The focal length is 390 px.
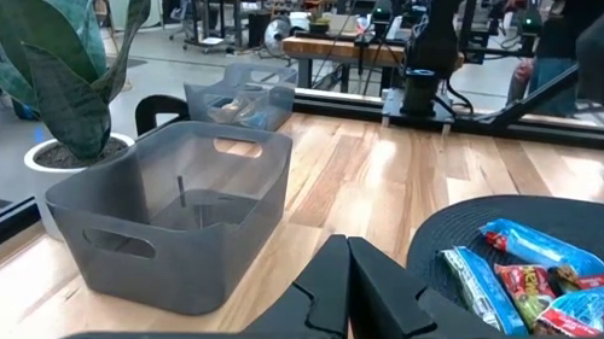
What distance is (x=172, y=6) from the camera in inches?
192.47

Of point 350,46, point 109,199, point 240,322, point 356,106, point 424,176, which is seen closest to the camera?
point 240,322

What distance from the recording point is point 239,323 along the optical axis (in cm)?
29.1

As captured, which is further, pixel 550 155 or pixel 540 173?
pixel 550 155

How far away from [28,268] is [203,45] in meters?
4.994

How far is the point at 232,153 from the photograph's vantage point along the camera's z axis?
0.448 metres

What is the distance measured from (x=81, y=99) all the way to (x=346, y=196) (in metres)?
0.291

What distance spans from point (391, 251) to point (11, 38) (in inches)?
13.65

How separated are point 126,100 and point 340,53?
2.471m

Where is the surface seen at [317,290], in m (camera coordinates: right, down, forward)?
(0.003, 0.022, 0.071)

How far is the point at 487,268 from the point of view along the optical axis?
31.6 centimetres

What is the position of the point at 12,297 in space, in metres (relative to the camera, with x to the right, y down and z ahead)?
(-0.227, 0.101, 0.308)

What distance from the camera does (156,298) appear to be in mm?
297

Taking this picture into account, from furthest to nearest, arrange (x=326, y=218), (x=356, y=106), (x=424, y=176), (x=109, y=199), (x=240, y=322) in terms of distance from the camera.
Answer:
1. (x=356, y=106)
2. (x=424, y=176)
3. (x=326, y=218)
4. (x=109, y=199)
5. (x=240, y=322)

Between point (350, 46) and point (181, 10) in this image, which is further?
point (181, 10)

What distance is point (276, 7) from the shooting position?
516.6 cm

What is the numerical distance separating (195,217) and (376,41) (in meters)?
1.577

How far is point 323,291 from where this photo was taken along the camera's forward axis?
7.0 centimetres

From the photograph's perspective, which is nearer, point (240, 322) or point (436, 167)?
point (240, 322)

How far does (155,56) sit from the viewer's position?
4830mm

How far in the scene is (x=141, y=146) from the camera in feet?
1.282

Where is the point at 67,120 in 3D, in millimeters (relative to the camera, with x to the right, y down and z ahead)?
(-200, -42, 341)

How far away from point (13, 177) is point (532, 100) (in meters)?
2.602
